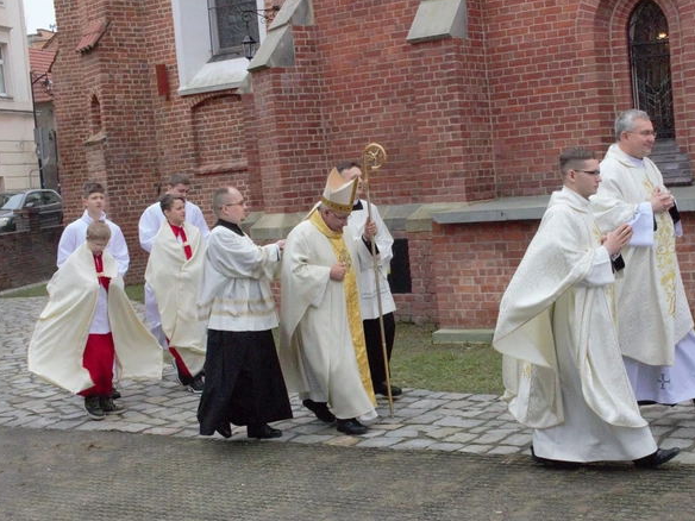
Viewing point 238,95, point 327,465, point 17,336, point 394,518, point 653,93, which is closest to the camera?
point 394,518

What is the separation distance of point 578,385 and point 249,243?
268cm

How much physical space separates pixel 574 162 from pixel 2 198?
28.1 m

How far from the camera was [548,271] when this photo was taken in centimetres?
656

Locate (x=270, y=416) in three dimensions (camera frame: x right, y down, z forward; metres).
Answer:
(-0.54, 1.10, 8.10)

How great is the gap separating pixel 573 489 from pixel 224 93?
1436cm

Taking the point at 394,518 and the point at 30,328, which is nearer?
the point at 394,518

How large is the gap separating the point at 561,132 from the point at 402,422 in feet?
15.8

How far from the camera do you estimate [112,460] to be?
26.2 ft

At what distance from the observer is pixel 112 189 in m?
20.7

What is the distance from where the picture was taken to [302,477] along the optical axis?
706 centimetres

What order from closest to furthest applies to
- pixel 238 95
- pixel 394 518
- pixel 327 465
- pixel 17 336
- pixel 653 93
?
pixel 394 518 < pixel 327 465 < pixel 653 93 < pixel 17 336 < pixel 238 95

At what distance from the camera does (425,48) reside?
12.0m

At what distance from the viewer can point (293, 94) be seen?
1355 cm

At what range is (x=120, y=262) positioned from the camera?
1050cm

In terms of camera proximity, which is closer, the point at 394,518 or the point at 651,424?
the point at 394,518

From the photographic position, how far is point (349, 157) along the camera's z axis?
13.6 meters

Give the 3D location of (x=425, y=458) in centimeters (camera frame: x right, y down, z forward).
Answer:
(49, 125, 725)

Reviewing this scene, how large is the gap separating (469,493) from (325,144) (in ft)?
26.0

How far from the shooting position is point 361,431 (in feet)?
26.5

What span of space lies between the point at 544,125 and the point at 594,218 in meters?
5.24

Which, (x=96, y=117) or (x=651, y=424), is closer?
(x=651, y=424)

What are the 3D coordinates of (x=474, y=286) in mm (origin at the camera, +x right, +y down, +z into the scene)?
(1310, 264, 11834)
